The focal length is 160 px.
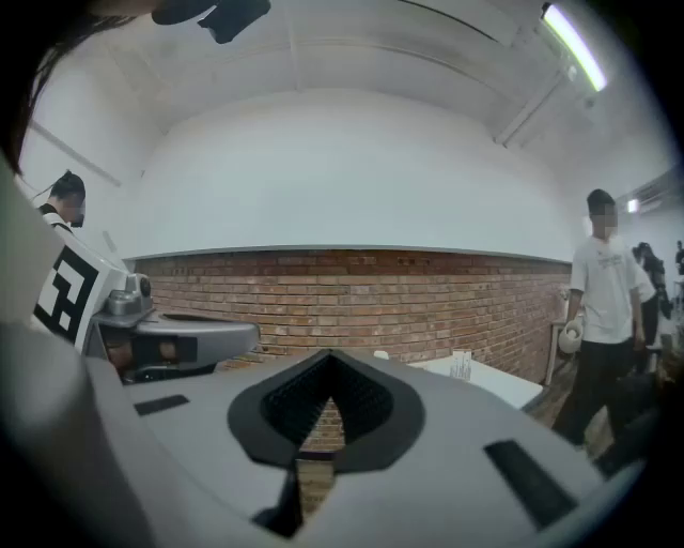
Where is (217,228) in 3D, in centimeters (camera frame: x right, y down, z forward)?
(-68.8, -26.1, 80.0)

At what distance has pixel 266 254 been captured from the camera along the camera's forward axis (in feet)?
3.07

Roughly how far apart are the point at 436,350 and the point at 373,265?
0.67 m

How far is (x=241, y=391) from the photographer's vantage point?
0.05m

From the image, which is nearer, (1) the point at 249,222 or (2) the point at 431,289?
(1) the point at 249,222

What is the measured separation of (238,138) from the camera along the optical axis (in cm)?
88.9

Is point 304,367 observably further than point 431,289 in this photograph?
No

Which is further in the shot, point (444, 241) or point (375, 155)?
point (375, 155)

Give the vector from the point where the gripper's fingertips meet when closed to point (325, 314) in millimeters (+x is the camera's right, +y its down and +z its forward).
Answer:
(-51, 175, 780)

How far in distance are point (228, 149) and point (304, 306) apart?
125.0 centimetres

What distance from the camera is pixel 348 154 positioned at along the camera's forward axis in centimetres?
88.7

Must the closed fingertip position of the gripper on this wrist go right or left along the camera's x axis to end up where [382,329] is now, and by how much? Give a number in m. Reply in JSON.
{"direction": "right", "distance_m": 0.272}

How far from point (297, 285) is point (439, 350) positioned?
96.7 centimetres

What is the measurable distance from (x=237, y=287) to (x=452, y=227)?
136.0cm

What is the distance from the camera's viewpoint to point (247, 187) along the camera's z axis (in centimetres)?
83.3

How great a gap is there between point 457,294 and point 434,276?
21.9 centimetres

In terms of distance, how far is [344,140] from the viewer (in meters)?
0.91

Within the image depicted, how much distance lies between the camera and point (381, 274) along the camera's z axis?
92.6 cm

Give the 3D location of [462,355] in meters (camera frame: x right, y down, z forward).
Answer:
(0.597, 0.389, 0.599)

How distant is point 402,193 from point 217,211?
3.648ft

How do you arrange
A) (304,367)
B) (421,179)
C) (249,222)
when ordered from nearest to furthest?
(304,367)
(249,222)
(421,179)

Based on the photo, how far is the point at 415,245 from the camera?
0.81 m

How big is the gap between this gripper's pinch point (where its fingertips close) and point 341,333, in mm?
816

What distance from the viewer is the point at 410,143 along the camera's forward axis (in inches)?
36.57

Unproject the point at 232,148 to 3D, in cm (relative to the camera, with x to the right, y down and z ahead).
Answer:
(-74.8, -90.7, 87.4)

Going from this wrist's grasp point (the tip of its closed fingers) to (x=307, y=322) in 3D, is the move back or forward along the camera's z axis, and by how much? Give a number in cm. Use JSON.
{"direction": "forward", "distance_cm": 77.1}

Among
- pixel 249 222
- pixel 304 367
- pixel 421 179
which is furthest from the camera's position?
pixel 421 179
